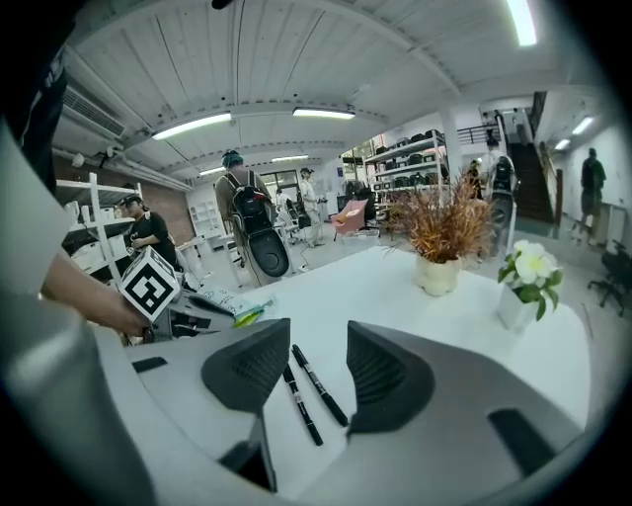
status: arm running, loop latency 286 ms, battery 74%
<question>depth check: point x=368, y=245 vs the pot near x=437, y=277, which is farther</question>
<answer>point x=368, y=245</answer>
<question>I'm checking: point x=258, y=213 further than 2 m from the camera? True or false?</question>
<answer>false</answer>
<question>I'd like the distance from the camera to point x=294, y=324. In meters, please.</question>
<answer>0.29 m</answer>
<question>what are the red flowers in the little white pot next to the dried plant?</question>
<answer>they're white, not red</answer>
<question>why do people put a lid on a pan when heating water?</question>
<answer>it traps the heat so the water boils faster.</answer>
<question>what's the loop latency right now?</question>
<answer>286 ms</answer>
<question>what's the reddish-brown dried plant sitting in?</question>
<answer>it's in a cream-coloured pot on the white table.</answer>
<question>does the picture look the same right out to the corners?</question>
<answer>no, the corners are black and the view is bent like a fisheye lens.</answer>
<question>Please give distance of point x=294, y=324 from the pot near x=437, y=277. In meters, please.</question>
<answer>0.32 m</answer>
